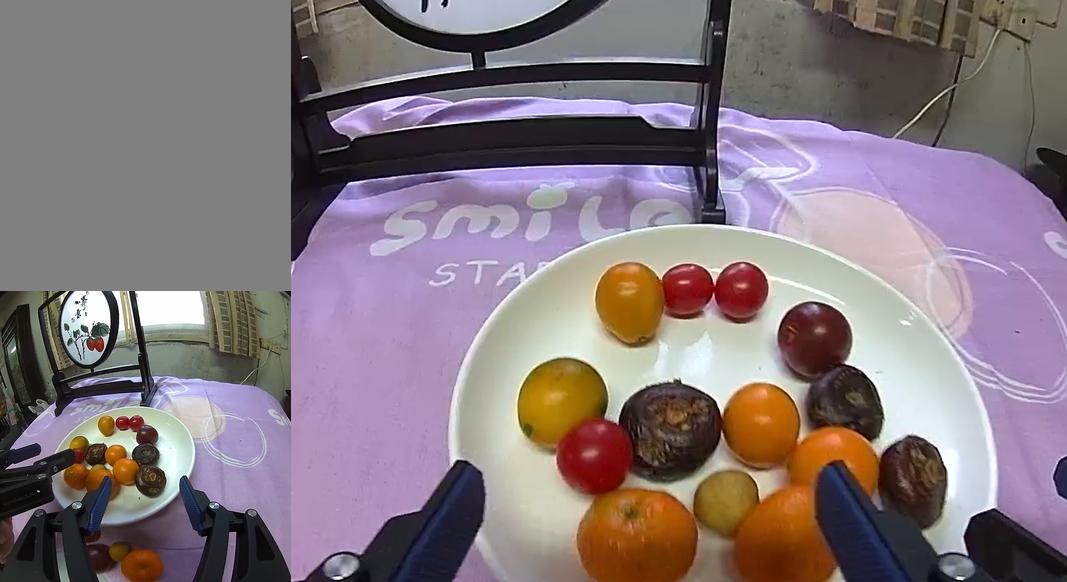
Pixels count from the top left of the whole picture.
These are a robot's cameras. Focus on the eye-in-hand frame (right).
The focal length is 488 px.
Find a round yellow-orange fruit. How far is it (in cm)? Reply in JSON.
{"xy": [561, 396], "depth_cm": 19.5}
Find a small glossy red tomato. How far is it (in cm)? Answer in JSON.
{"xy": [593, 456], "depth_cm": 17.7}
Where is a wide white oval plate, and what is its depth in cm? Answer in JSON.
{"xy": [956, 374], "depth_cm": 22.5}
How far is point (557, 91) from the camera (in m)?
0.897
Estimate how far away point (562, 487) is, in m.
0.203
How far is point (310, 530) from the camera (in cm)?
17.6
